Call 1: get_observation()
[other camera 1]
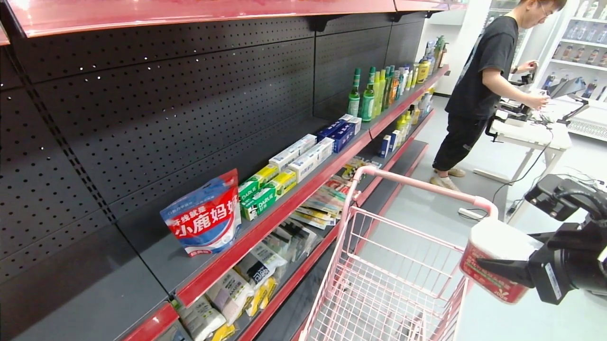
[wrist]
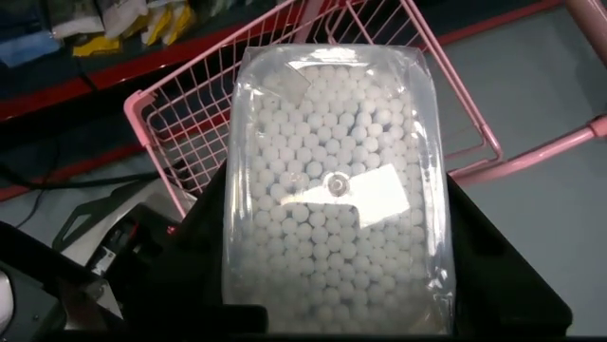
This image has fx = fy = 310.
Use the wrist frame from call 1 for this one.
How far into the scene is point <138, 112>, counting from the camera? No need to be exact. Approx. 514 mm
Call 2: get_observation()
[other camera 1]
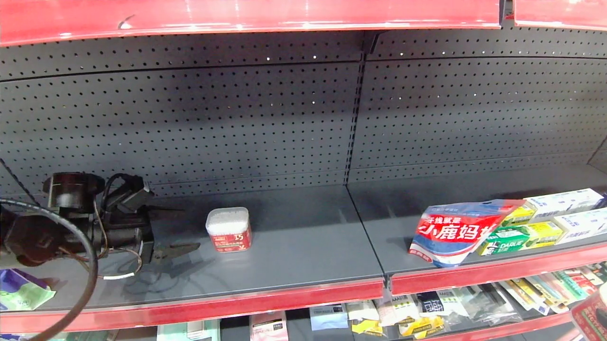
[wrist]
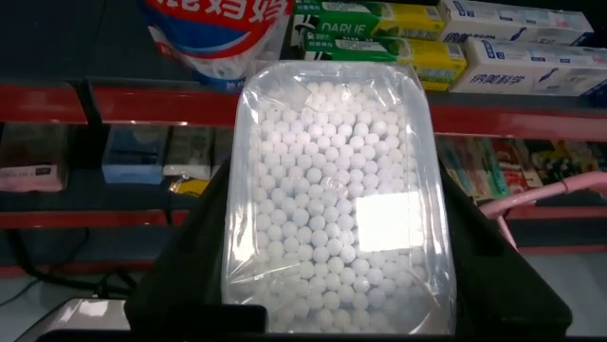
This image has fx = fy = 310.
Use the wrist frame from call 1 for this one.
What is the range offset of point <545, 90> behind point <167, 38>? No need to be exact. Approx. 519 mm
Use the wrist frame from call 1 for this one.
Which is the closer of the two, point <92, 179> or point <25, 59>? Point <25, 59>
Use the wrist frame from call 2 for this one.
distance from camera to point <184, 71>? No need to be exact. Approx. 339 mm
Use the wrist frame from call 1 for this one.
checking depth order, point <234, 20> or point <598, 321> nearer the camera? Point <234, 20>
